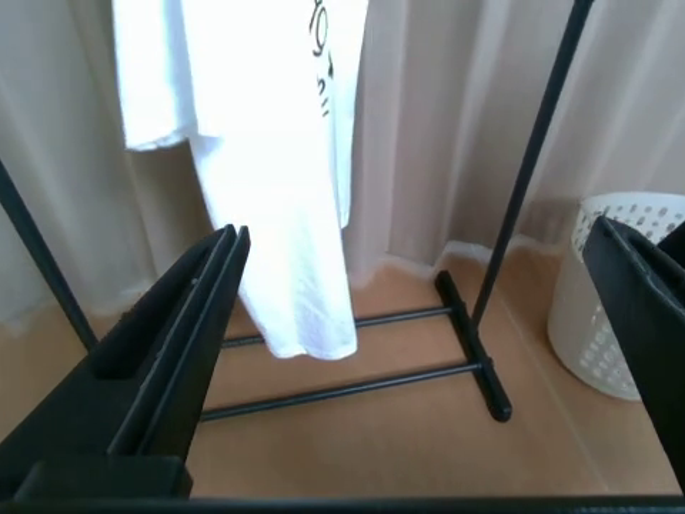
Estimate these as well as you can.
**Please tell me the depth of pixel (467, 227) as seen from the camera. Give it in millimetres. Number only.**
1227

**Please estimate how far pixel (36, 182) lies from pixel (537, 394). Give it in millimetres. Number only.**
1060

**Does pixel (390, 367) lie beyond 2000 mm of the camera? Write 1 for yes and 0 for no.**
0

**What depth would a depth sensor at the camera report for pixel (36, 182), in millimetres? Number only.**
875

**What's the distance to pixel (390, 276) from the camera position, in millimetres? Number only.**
1232

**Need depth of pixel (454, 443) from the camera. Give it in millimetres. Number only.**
901

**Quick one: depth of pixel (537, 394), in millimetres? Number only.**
974

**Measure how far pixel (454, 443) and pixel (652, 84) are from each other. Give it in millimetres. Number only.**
884

